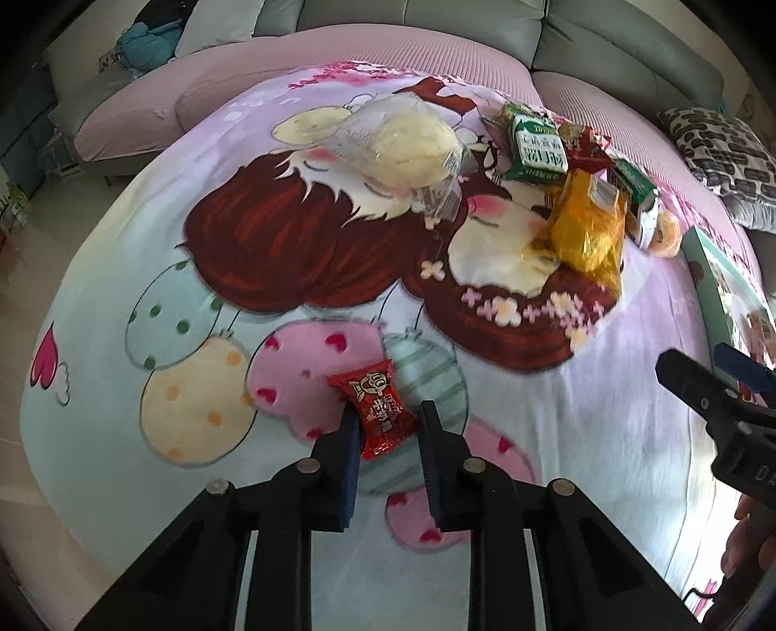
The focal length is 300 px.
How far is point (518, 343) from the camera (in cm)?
13.7
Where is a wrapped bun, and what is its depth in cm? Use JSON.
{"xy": [403, 146], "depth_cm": 13.9}
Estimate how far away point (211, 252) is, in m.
0.14
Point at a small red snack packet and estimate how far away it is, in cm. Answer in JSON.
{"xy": [376, 408], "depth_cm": 11.3}
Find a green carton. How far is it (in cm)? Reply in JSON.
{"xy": [536, 146], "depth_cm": 17.4}
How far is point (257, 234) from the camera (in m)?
0.14
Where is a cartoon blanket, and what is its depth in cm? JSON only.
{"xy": [291, 243], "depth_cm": 14.6}
